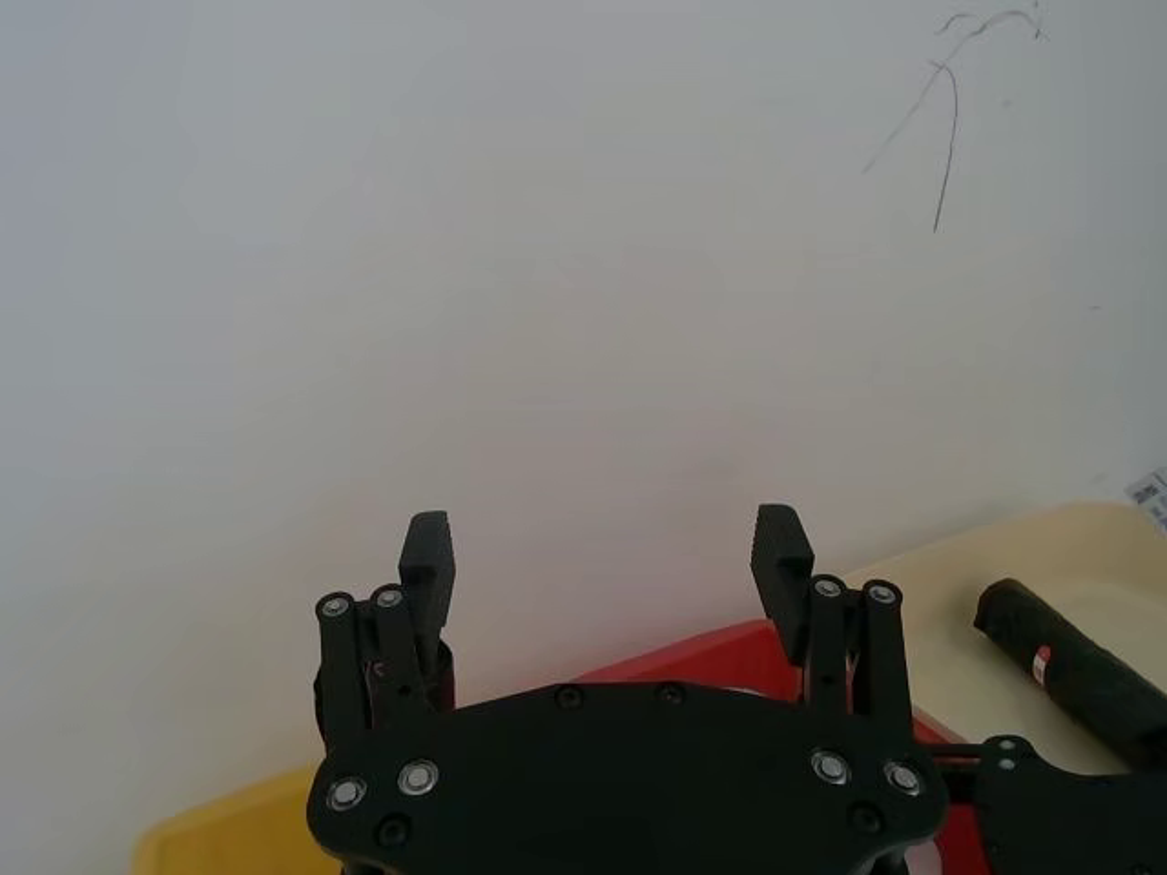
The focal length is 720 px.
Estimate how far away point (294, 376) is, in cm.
32.8
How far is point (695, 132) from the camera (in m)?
0.392
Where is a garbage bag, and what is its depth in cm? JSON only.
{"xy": [1076, 666], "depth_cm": 46.4}
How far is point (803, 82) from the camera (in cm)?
41.0
